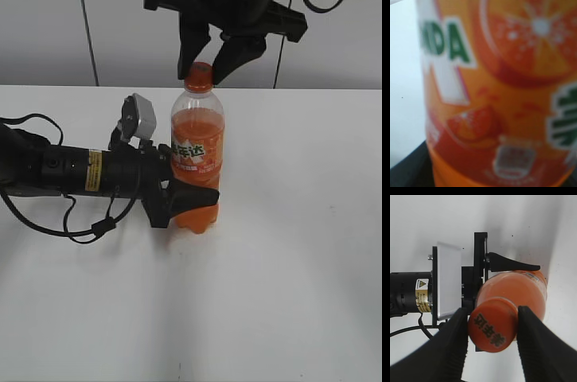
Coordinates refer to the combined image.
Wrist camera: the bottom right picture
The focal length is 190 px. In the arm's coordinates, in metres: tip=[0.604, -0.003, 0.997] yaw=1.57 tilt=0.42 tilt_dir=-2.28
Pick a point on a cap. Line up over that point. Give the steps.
Cap: pixel (492, 329)
Spot straight below the gripper: (493, 321)
Gap right in the picture: about 0.003 m
Gap up in the picture: about 0.000 m
Picture right, in the arm's axes = (cos(yaw), sin(yaw)) = (cos(1.57), sin(1.57)) = (0.001, 1.000)
Picture up, in the arm's axes = (-sin(yaw), cos(yaw)) = (-1.000, 0.001)
Move = gap right * picture right + gap up * picture up = 0.003 * (0.001, 1.000) + 0.000 * (-1.000, 0.001) = (0.000, 0.003) m
Target = tip + move = (0.604, -0.003) + (0.000, 0.003) = (0.604, 0.000) m
Distance to move = sqrt(0.000^2 + 0.003^2) = 0.003 m
Lined up before moving (within 0.02 m)? 0.003 < 0.02, so yes
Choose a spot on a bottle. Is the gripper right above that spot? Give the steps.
Bottle: pixel (525, 286)
Spot straight below the gripper: (493, 321)
Gap right in the picture: about 0.014 m
Gap up in the picture: about 0.016 m
Picture right, in the arm's axes = (cos(yaw), sin(yaw)) = (cos(1.57), sin(1.57)) = (0.001, 1.000)
Picture up, in the arm's axes = (-sin(yaw), cos(yaw)) = (-1.000, 0.001)
Move = gap right * picture right + gap up * picture up = 0.014 * (0.001, 1.000) + 0.016 * (-1.000, 0.001) = (-0.016, 0.014) m
Target = tip + move = (0.604, -0.003) + (-0.016, 0.014) = (0.588, 0.011) m
Distance to move = sqrt((-0.016)^2 + 0.014^2) = 0.021 m
Lined up (within 0.02 m)? 0.021 >= 0.02, so no
